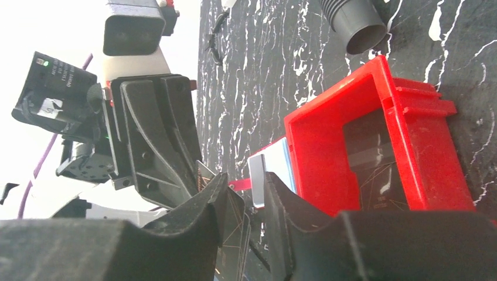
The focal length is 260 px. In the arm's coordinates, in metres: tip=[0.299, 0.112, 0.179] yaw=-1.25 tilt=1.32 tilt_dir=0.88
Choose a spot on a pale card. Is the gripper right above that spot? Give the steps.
Pale card: pixel (274, 165)
Spot straight below the gripper: (415, 171)
Offset right in the image ≈ -0.224 m
Offset up in the image ≈ 0.007 m
Image right, in the arm's axes = (cos(yaw), sin(yaw)) = (cos(-1.25), sin(-1.25)) = (0.315, -0.949)
Image up, in the arm's axes = (-sin(yaw), cos(yaw)) = (0.949, 0.315)
Move = offset right * image right + offset up * image up = -0.224 * (0.315, -0.949) + 0.007 * (0.949, 0.315) = (-0.064, 0.215) m
New position = tip + move = (0.299, 0.112) + (-0.064, 0.215) = (0.235, 0.327) m
Length of the move = sqrt((-0.064)^2 + 0.215^2) = 0.224 m
Lined up (within 0.02 m)? 0.224 >= 0.02, so no
